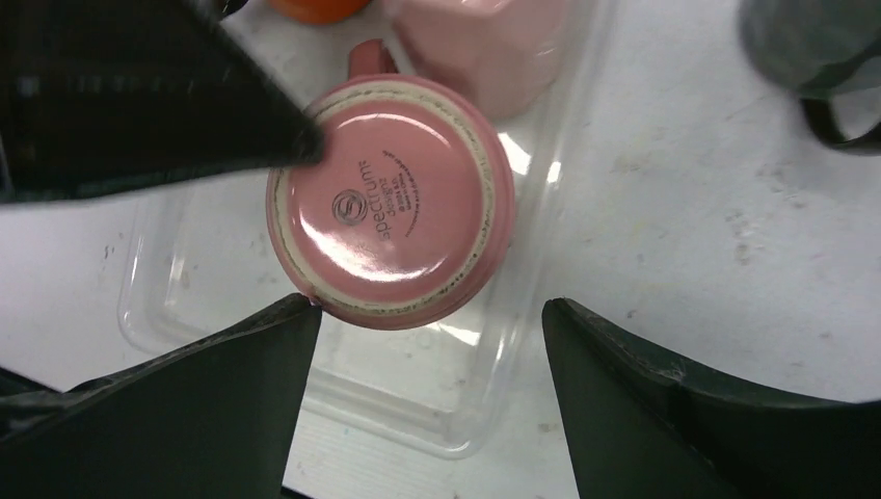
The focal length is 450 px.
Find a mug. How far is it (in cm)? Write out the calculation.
Position in the image: (390, 218)
Opposite edges: (322, 306), (463, 99)
Span in the image = sqrt((463 - 322)^2 + (306 - 99)^2) = 250 px
True span ≈ 8.0 cm
Depth = focal length * true span / span in the image = 450 * 8.0 / 250 = 14.4 cm
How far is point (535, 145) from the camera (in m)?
0.250
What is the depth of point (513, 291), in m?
0.257
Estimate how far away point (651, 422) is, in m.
0.078
